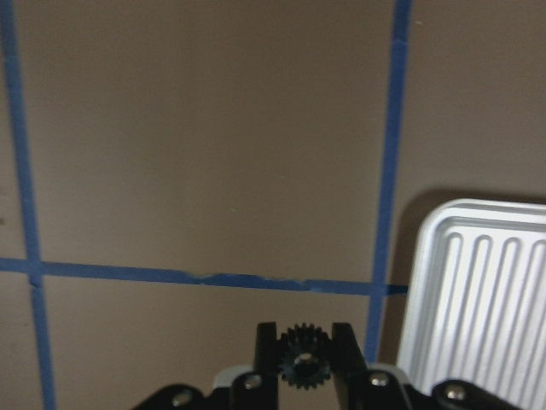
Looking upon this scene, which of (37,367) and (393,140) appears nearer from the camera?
(393,140)

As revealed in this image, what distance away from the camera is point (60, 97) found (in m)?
0.246

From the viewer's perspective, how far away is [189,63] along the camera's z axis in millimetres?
242

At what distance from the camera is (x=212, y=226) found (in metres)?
0.268

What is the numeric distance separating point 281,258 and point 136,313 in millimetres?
112

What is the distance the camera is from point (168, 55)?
0.790 ft

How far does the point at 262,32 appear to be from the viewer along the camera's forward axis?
23.8 cm

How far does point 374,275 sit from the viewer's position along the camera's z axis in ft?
0.911

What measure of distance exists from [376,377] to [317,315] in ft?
0.571

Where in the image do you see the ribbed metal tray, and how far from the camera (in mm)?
(478, 282), 278 mm

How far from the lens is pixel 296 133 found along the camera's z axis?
253 millimetres

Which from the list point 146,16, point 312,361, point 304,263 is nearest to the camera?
point 312,361

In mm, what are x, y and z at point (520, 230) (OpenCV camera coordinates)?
(167, 17, 269)

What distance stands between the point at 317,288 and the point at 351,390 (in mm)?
172

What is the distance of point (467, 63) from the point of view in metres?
0.243

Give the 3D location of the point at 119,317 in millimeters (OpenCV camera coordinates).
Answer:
(-112, 80, 284)

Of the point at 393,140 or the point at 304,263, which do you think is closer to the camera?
the point at 393,140

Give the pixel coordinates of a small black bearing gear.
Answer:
[300,360]

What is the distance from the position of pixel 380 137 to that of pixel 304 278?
107 mm
